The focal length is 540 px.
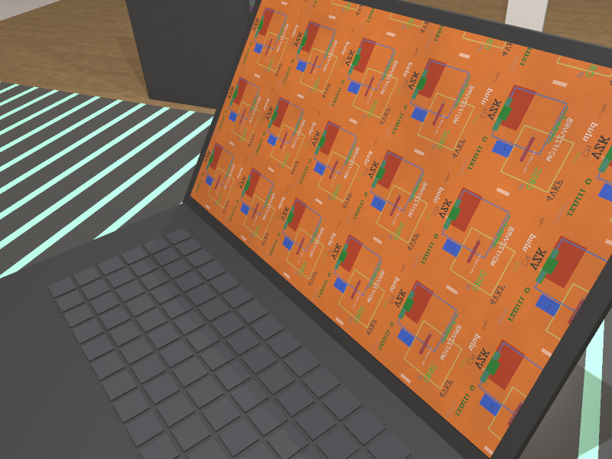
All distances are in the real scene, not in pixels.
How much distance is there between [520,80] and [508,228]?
7.6 cm

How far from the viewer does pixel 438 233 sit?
0.986ft

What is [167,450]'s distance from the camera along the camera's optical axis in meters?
0.289

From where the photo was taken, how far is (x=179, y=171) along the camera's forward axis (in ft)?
1.830

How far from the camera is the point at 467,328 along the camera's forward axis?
11.12 inches

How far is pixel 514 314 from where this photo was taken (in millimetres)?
266

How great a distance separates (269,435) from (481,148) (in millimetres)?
191

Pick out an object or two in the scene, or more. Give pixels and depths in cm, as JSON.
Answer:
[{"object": "laptop", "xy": [339, 255], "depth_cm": 35.0}]

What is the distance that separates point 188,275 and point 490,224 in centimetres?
22.4

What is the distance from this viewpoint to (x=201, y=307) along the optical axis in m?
0.375

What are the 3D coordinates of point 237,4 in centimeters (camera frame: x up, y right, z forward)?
(94.0, -28.6, 226.3)

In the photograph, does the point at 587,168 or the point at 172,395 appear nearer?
the point at 587,168

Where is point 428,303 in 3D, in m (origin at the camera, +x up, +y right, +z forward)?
(-0.041, 0.068, 0.301)

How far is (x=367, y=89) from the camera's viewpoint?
0.348 m

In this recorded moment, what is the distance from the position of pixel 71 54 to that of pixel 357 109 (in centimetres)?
361.6

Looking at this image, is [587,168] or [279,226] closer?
[587,168]

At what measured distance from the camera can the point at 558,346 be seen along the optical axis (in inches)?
9.87

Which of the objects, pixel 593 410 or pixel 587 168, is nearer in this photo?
pixel 587 168
